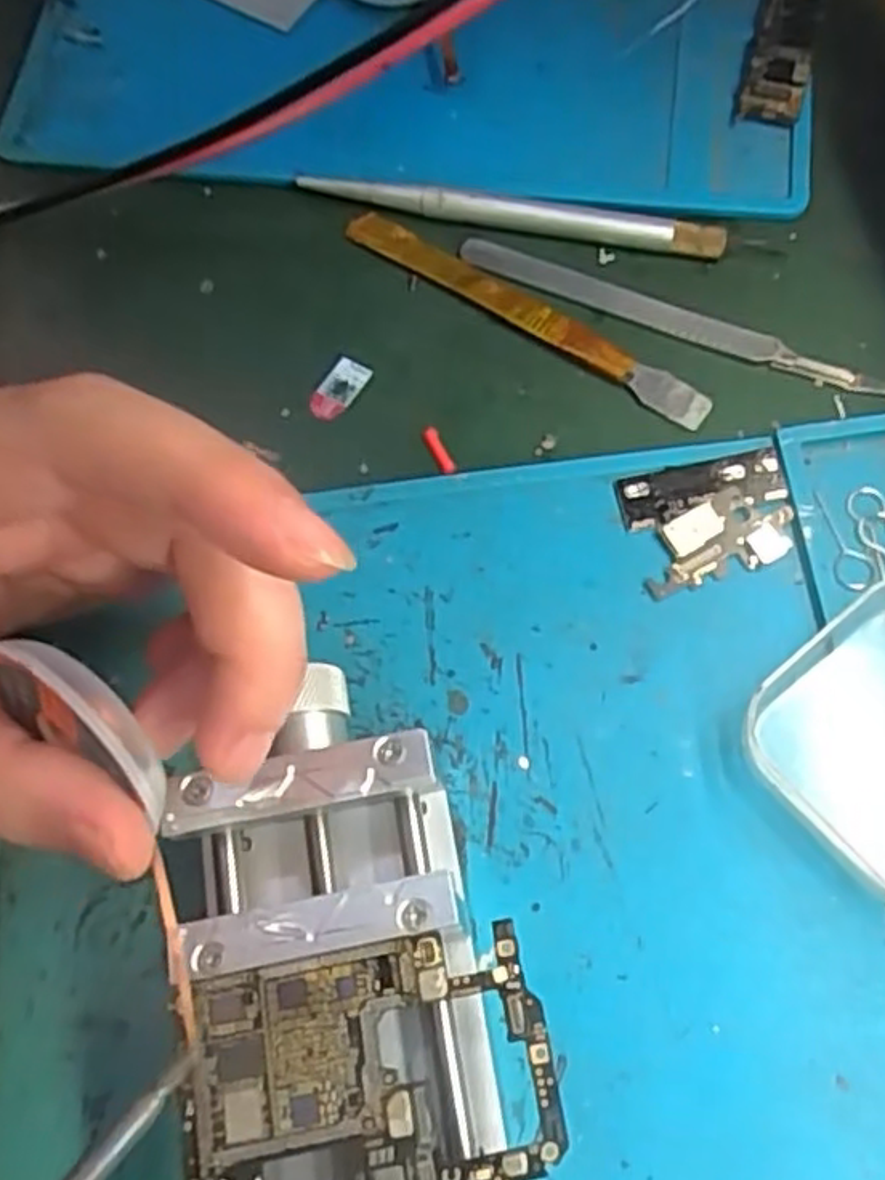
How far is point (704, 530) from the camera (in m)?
0.244
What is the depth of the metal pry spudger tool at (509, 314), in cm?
26.9
